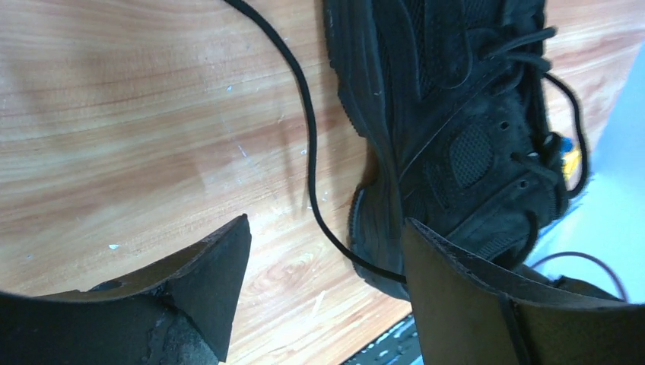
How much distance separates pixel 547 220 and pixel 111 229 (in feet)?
0.649

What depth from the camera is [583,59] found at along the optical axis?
14.09 inches

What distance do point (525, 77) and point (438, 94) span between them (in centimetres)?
3.6

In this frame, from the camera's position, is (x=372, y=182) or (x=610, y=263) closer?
(x=372, y=182)

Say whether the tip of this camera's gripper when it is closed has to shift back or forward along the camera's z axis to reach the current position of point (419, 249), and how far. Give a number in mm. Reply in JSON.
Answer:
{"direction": "back", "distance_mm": 26}

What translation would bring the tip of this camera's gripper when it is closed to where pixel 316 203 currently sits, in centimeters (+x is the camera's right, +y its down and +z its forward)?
(-0.6, -0.6, 6.0)

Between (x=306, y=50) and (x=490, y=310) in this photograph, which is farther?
(x=306, y=50)

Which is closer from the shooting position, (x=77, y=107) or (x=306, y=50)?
(x=77, y=107)

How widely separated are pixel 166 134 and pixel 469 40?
0.129m

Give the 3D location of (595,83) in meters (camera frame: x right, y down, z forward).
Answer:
(0.334, -0.128, 0.407)

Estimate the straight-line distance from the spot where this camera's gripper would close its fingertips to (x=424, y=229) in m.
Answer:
0.044

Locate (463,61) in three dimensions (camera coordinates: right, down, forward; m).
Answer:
(0.053, -0.048, 0.127)

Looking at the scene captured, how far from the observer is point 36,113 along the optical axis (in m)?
0.113

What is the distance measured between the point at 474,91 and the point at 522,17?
1.24 inches

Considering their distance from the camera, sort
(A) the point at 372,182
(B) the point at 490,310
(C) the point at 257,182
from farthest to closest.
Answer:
1. (A) the point at 372,182
2. (C) the point at 257,182
3. (B) the point at 490,310

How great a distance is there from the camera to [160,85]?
131 millimetres

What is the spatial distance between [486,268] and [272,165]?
0.397ft

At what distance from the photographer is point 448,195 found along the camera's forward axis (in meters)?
0.156

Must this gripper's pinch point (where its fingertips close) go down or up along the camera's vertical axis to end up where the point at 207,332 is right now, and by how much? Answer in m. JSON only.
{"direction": "down", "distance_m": 0.027}

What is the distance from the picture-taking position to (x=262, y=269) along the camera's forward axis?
21.0 cm

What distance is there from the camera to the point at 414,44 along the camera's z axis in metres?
0.131

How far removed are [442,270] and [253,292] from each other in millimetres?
149

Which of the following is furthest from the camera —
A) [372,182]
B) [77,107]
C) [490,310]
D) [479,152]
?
[372,182]

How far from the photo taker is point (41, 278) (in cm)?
13.7

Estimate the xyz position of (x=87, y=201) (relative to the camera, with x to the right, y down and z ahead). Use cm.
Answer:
(-9.9, 0.7, 13.4)

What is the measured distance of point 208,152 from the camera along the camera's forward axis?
0.155 metres

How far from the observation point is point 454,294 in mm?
91
